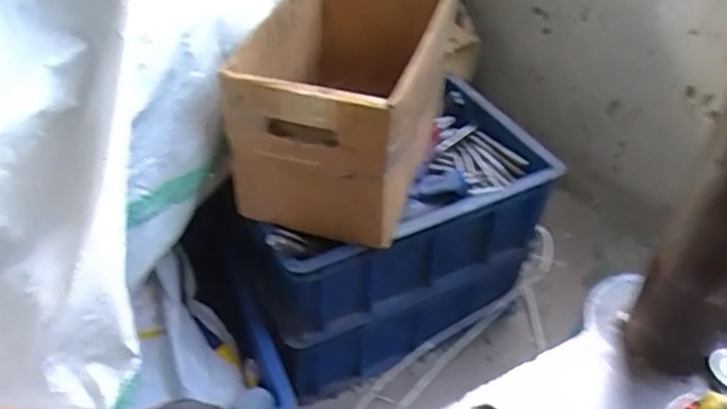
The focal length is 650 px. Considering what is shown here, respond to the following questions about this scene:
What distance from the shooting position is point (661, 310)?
0.45 meters

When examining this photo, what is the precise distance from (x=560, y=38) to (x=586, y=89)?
13.4cm

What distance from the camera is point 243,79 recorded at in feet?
2.15

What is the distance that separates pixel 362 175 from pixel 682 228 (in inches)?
13.31

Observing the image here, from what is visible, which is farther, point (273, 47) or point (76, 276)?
point (273, 47)

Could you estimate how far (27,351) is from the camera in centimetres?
55.1

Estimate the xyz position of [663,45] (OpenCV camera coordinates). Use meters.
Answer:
(0.503, -0.267, 1.096)

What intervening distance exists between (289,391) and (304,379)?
43mm

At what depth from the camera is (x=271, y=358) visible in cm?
84.1

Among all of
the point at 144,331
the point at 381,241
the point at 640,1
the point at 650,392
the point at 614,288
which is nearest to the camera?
the point at 650,392

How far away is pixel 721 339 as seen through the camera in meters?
0.47

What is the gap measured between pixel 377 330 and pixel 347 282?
0.14 metres

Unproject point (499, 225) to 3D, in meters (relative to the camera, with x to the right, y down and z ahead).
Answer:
(0.181, 0.027, 0.872)

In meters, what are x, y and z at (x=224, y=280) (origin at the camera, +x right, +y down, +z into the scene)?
(-0.187, 0.101, 0.877)

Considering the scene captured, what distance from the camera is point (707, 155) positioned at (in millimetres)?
374

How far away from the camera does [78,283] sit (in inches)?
21.80

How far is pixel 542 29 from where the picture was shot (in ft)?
4.22

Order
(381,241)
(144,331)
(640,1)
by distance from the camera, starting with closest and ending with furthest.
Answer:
(381,241)
(144,331)
(640,1)

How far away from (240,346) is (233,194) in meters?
0.22

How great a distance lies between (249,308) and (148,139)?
0.28 meters

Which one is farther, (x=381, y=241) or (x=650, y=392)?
(x=381, y=241)

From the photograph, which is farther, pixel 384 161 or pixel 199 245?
pixel 199 245

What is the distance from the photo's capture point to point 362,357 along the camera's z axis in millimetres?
919
